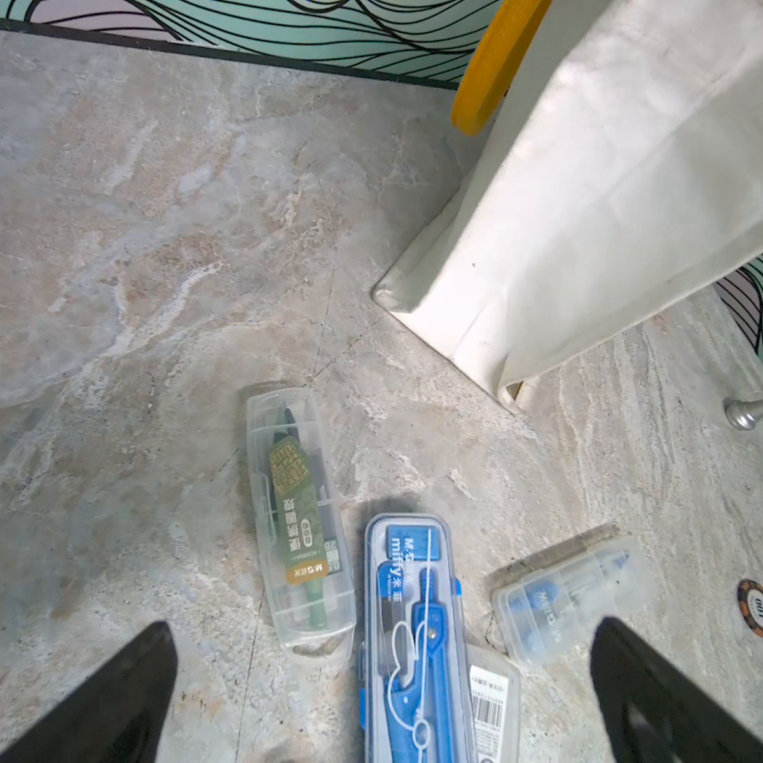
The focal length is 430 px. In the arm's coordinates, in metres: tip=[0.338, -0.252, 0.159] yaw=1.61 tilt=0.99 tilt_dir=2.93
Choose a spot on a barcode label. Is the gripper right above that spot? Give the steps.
Barcode label: pixel (488, 685)
Spot straight below the gripper: (288, 628)
Gap right in the picture ≈ 0.110 m
Gap up in the picture ≈ -0.026 m
Picture right, in the arm's axes = (cos(yaw), sin(yaw)) = (cos(1.61), sin(1.61)) = (-0.039, 0.999)
Picture up, in the arm's axes = (-sin(yaw), cos(yaw)) = (-0.999, -0.039)
Move = gap right × picture right + gap up × picture up = 0.110 × (-0.039, 0.999) + (-0.026) × (-0.999, -0.039) = (0.022, 0.111) m
New position = tip + move = (0.338, -0.252) + (0.022, 0.111) = (0.360, -0.141) m
Distance to move = √(0.022² + 0.111²) = 0.113 m
Lined up (within 0.02 m)? 0.113 ≥ 0.02, so no
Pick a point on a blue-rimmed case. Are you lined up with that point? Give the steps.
Blue-rimmed case: pixel (407, 565)
Spot straight below the gripper: (288, 628)
Gap right in the picture ≈ 0.062 m
Gap up in the picture ≈ 0.029 m
Picture right, in the arm's axes = (cos(yaw), sin(yaw)) = (cos(1.61), sin(1.61)) = (-0.039, 0.999)
Picture up, in the arm's axes = (-sin(yaw), cos(yaw)) = (-0.999, -0.039)
Move = gap right × picture right + gap up × picture up = 0.062 × (-0.039, 0.999) + 0.029 × (-0.999, -0.039) = (-0.031, 0.061) m
New position = tip + move = (0.338, -0.252) + (-0.031, 0.061) = (0.307, -0.191) m
Distance to move = √((-0.031)² + 0.061²) = 0.068 m
Lined up (within 0.02 m)? 0.068 ≥ 0.02, so no
